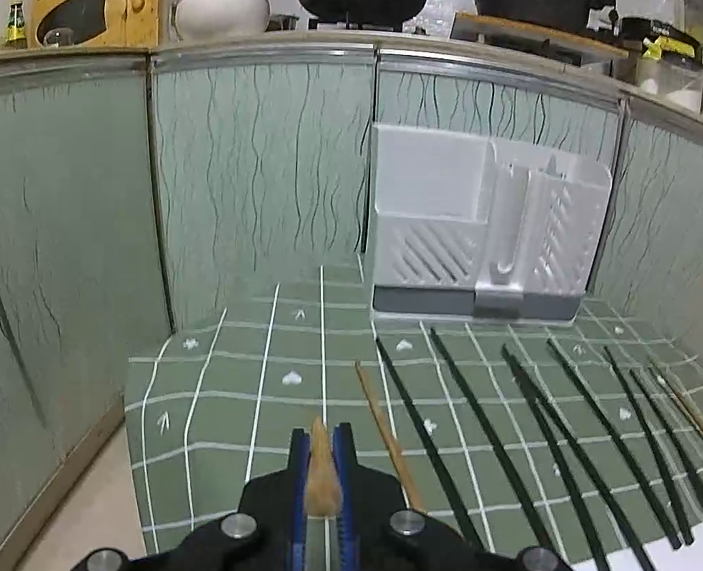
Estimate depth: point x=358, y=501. 8.3 cm from the camera.
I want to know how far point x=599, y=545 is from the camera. Somewhere near 20.1 cm.
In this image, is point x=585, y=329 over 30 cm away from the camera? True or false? true
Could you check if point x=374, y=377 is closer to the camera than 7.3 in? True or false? false
